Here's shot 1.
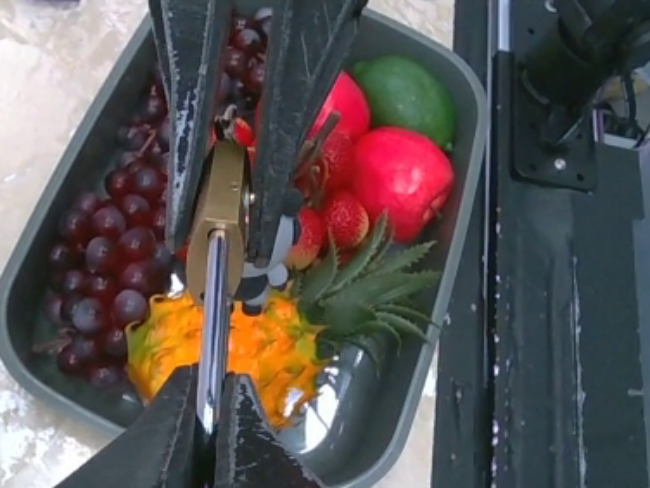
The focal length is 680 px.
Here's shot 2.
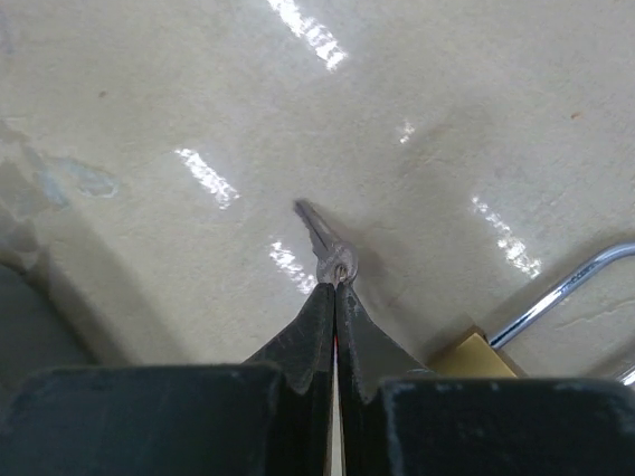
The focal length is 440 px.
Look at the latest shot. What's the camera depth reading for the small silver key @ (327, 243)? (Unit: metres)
0.174 m or so.
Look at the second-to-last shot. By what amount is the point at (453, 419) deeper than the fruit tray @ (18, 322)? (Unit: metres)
About 0.098 m further away.
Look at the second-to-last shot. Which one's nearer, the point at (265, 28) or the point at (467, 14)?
Pretty sure it's the point at (265, 28).
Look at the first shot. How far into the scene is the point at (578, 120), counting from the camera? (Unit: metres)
The depth is 0.579 m.
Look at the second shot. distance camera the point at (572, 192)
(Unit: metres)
Around 0.151 m.
